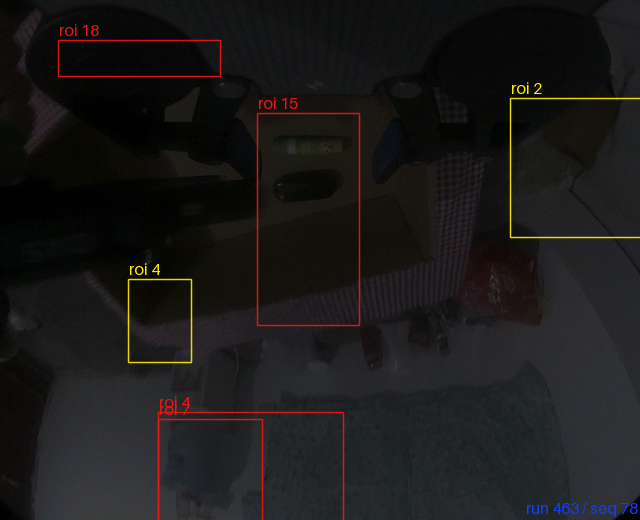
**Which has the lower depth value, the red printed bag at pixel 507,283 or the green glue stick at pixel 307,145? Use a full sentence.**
Weighing the red printed bag at pixel 507,283 against the green glue stick at pixel 307,145 for camera distance, the nearer is the green glue stick.

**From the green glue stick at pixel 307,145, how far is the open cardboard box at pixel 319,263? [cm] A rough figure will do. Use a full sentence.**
Between the green glue stick at pixel 307,145 and the open cardboard box at pixel 319,263, the distance is 11 centimeters.

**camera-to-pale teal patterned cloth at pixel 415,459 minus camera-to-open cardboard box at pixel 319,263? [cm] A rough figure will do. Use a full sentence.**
Along the depth axis, the pale teal patterned cloth at pixel 415,459 lies beyond the open cardboard box at pixel 319,263 by 63 centimeters.

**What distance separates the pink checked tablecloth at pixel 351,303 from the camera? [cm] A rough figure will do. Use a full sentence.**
The depth of the pink checked tablecloth at pixel 351,303 is 45 centimeters.

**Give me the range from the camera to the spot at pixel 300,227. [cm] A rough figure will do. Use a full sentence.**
Along the camera's viewing axis, the spot at pixel 300,227 is 33 centimeters out.

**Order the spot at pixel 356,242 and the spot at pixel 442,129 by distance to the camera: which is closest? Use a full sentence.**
Between the spot at pixel 356,242 and the spot at pixel 442,129, the one more in the foreground is the spot at pixel 442,129.

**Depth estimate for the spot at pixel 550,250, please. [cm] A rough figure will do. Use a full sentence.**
The spot at pixel 550,250 has a depth from the camera of 73 centimeters.

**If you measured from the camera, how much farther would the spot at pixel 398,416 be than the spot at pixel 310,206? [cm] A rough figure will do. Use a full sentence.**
The spot at pixel 398,416 is more remote from the camera than the spot at pixel 310,206 by 75 centimeters.

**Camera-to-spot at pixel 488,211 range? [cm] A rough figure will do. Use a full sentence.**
From the lens, the spot at pixel 488,211 is about 96 centimeters away.

